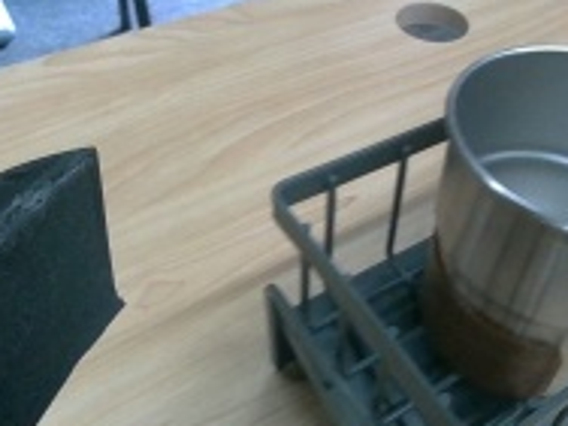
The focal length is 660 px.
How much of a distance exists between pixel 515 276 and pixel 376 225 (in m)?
0.151

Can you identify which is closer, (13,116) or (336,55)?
(13,116)

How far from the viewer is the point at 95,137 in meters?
0.355

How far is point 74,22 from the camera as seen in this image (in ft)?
5.002

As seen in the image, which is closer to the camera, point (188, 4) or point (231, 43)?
point (231, 43)

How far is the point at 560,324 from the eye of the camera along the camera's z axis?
6.53 inches

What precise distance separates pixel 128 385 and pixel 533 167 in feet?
0.556

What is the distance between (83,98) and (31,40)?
1.223 metres

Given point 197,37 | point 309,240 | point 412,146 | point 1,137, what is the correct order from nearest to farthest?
point 309,240, point 412,146, point 1,137, point 197,37

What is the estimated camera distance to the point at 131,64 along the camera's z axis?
398 mm

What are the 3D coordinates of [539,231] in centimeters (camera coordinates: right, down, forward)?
(5.8, 0.4, 14.5)

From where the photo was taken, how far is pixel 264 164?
0.341m

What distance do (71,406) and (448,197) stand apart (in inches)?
6.55

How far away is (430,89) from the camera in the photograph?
381 mm

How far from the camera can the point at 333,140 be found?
0.352 m

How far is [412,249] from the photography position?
0.819 ft

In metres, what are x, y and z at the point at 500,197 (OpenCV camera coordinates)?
(0.050, -0.003, 0.147)

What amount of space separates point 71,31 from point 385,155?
144.6cm

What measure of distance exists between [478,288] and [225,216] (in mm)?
165

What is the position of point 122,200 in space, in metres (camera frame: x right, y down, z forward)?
(-0.076, -0.007, 0.325)

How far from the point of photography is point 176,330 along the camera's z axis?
27.7 cm

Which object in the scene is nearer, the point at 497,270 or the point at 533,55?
the point at 497,270

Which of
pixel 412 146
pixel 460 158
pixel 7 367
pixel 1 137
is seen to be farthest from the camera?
pixel 1 137
